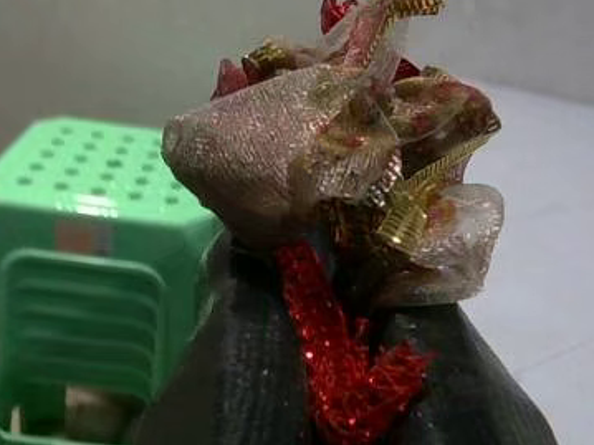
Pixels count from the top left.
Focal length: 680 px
(1) From the camera, how far is the spot at pixel (273, 141) in centimeters? Number only.
Solution: 7.3
(2) From the camera, how far is the spot at pixel (545, 374) in centimeters? Number only.
Solution: 28.9
(3) From the camera, how far is the spot at pixel (4, 356) in centimeters? Number only.
Solution: 72.8
(4) From the camera, how far is the spot at pixel (247, 371) in centimeters? Number only.
Solution: 6.1
